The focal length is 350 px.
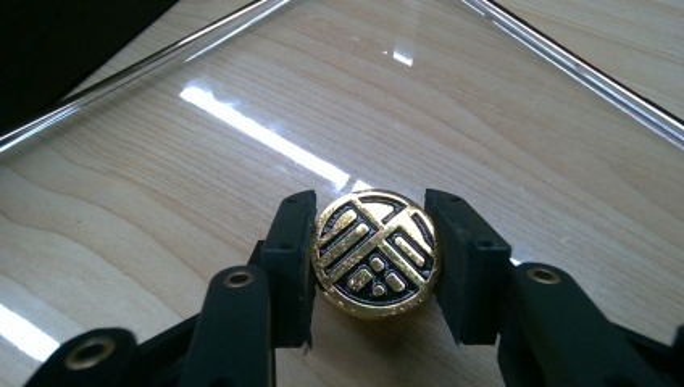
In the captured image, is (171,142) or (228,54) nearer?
(171,142)

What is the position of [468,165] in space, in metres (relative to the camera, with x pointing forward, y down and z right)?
(0.130, -0.010, 0.047)

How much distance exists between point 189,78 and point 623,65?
0.615ft

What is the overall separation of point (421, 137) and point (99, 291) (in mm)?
124

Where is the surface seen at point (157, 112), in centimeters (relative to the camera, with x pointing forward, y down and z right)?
(14.4, -3.3, -7.6)

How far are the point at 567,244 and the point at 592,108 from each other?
0.062 m

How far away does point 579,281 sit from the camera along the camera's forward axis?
11.1 cm

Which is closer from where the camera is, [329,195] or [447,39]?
[329,195]

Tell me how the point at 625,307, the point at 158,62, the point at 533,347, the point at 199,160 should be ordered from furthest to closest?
the point at 158,62 > the point at 199,160 > the point at 625,307 > the point at 533,347

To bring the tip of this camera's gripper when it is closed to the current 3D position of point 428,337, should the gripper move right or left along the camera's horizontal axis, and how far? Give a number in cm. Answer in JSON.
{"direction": "right", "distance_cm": 1.7}

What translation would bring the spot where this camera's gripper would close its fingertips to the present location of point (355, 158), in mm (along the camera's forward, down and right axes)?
(20, -19, -3)

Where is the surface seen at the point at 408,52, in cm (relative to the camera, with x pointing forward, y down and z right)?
(15.6, -6.3, 3.0)

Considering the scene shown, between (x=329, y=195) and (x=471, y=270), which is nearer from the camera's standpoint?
(x=471, y=270)

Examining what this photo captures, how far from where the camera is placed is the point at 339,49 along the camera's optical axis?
0.157 metres

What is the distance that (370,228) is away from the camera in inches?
3.34

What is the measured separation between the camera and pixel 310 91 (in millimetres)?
147

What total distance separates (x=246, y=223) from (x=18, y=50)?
0.346 feet

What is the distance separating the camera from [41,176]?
0.430 feet

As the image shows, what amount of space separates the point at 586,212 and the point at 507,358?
80 millimetres

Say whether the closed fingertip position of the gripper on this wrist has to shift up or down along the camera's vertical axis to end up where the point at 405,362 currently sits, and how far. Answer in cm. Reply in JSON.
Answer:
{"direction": "down", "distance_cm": 4.3}

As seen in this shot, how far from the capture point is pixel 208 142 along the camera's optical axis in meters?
0.137

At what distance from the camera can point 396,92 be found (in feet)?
0.479

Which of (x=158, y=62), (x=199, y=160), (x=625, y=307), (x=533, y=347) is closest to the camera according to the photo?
(x=533, y=347)

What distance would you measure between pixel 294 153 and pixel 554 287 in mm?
96

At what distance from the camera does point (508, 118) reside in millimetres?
139

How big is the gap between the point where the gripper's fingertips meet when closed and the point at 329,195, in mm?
19

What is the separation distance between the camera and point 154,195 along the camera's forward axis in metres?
0.127
